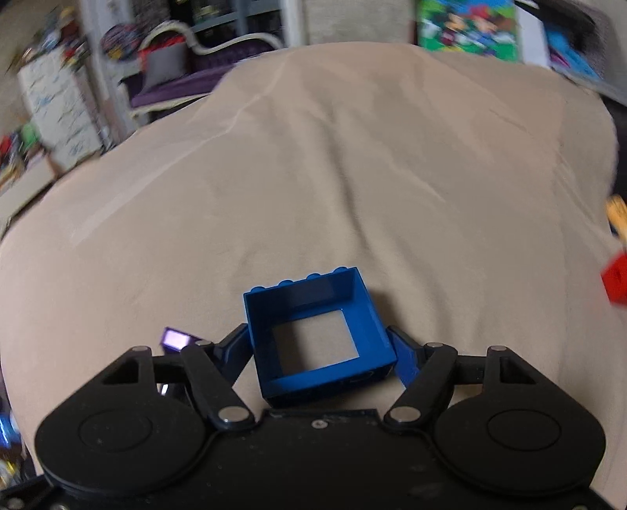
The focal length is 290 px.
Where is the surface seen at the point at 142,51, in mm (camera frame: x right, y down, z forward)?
(-1478, -1731, 1618)

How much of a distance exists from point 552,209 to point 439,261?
7.46 inches

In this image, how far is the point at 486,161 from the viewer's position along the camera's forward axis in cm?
30.5

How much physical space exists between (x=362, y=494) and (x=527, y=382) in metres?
0.061

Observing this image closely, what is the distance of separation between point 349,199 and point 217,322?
5.71 inches

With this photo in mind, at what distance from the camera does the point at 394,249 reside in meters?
0.207

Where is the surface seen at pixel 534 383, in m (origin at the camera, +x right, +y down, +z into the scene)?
(0.060, 0.035, 0.061)

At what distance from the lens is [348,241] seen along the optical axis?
0.212m

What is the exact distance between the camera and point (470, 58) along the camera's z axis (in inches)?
15.67

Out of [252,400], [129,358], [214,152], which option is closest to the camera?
[129,358]

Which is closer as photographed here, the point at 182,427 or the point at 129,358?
the point at 182,427

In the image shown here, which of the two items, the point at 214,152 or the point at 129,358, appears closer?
the point at 129,358

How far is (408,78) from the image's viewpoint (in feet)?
1.331

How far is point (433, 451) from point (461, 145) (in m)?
0.373

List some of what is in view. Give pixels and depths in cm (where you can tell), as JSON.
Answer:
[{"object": "purple car charger", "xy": [176, 337], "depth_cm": 14.0}, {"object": "red block", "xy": [615, 283]}, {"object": "orange-yellow cylinder", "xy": [617, 212]}, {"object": "beige blanket", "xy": [314, 177], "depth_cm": 27.3}, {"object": "blue square frame block", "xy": [321, 310], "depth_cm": 16.1}]

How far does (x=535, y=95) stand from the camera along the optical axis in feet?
1.068

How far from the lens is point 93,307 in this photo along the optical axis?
0.667 feet

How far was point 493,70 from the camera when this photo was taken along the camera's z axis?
370 mm
